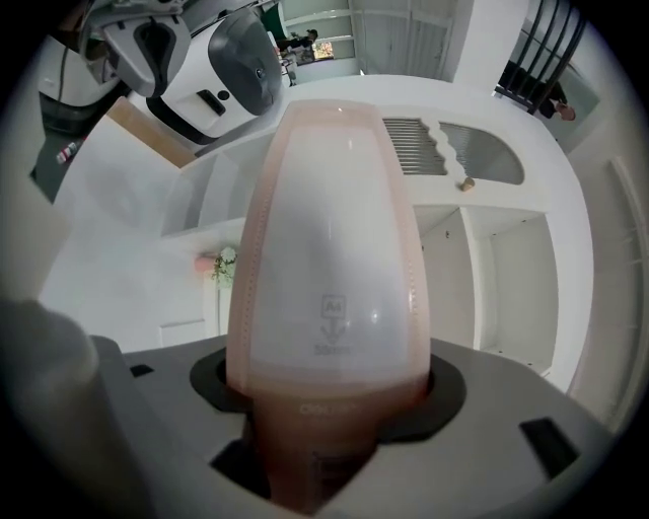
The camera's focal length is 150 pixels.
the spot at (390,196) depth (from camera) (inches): 2.8
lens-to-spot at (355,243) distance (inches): 2.5
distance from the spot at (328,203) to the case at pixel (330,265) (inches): 1.1
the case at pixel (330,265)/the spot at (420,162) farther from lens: spot at (420,162)
